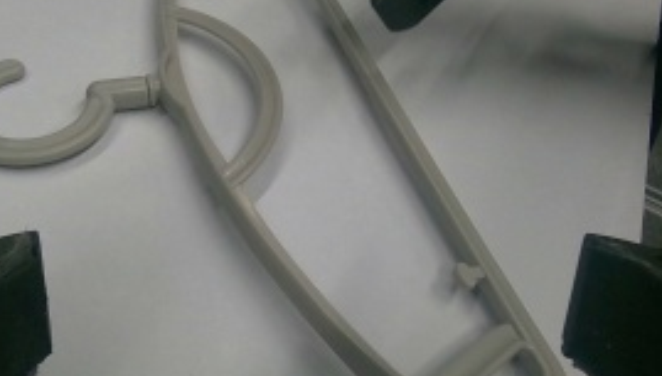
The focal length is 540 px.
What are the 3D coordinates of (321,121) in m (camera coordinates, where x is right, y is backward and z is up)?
(-0.006, -0.257, 0.031)

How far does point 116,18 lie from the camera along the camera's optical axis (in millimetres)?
271

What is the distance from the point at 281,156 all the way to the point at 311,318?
3.14 inches

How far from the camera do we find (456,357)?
7.61 inches

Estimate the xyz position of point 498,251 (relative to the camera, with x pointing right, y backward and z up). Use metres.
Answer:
(0.068, -0.232, -0.027)

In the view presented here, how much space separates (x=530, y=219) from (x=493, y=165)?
3.2cm

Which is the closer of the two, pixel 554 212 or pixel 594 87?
pixel 554 212

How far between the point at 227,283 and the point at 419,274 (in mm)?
75

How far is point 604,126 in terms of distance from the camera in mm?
312

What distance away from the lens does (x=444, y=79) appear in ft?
1.000

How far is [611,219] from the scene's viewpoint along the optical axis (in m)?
0.264

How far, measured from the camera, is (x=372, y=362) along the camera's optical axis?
0.175 m

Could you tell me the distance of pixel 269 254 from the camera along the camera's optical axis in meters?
0.194

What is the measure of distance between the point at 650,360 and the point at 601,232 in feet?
0.632

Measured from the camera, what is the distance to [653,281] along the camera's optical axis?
8.0 cm

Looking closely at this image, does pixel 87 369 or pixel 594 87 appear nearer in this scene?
pixel 87 369

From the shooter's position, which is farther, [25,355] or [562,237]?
[562,237]
